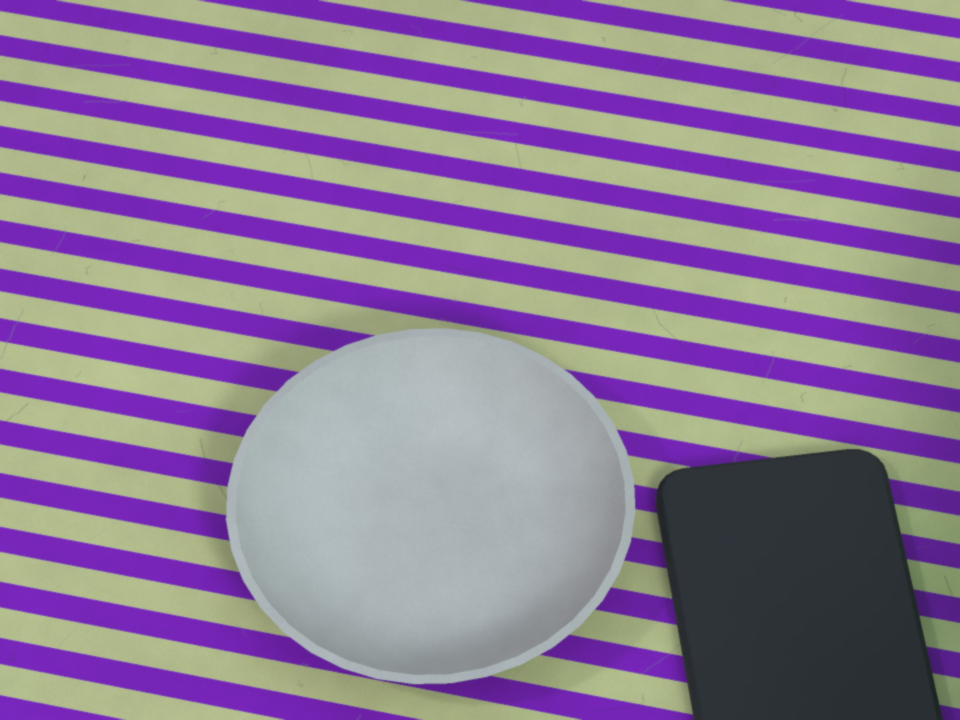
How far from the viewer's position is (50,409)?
3.371 ft

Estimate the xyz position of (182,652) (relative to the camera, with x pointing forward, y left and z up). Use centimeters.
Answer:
(97.9, 9.2, -9.1)

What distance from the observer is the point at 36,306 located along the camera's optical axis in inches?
41.30

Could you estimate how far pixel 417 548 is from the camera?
39.11 inches

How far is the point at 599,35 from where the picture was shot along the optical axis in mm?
1106

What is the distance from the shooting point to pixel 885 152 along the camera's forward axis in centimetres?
107.8

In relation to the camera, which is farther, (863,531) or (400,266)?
(400,266)

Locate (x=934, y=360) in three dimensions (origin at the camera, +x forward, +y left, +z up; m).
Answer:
(1.033, -0.148, 0.000)

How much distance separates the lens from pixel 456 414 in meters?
1.016

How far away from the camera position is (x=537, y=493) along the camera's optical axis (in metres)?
1.003

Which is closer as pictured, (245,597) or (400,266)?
(245,597)

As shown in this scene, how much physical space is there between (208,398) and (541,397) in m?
0.110

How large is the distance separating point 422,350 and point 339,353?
0.027m

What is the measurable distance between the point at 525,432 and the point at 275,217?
12.4cm

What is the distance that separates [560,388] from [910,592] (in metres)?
0.127

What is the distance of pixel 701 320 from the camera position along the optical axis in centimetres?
104.2

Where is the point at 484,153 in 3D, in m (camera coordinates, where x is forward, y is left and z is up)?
(1.080, -0.002, 0.071)

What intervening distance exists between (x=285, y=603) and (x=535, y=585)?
0.258 ft

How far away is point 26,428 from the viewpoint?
1024 millimetres

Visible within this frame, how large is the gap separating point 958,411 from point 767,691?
12.4cm

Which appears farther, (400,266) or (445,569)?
(400,266)
